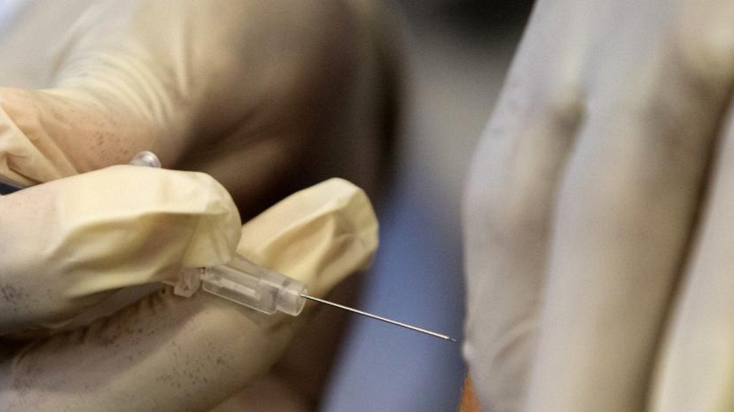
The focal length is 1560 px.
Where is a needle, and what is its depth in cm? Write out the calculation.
Position in the image: (380, 318)
Edge pixels: (302, 295), (456, 341)
Apparent size = sqrt((456 - 302)**2 + (341 - 295)**2) = 161 px
True size ~ 2.5 cm
Distance = focal length * true size / apparent size = 1560 * 2.5 / 161 = 24.2 cm
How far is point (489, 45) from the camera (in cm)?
33.9
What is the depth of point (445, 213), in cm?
34.7
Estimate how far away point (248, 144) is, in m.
0.320
